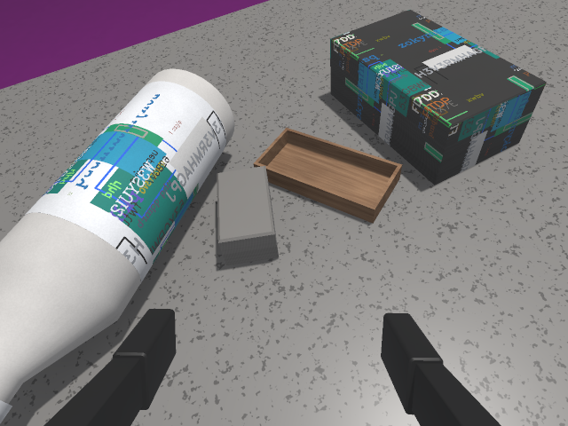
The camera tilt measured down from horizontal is 50°.
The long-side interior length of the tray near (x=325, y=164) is 86 mm.
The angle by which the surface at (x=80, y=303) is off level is 68°.
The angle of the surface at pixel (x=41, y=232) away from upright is 84°.
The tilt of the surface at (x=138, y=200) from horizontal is 53°.
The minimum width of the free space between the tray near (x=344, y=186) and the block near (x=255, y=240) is 7 mm.
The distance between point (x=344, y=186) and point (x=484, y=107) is 96 mm.
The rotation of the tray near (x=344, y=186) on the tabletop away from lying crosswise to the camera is 32°.
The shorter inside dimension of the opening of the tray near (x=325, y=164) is 39 mm.
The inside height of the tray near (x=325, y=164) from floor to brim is 11 mm.
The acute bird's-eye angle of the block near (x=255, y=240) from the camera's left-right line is 83°.
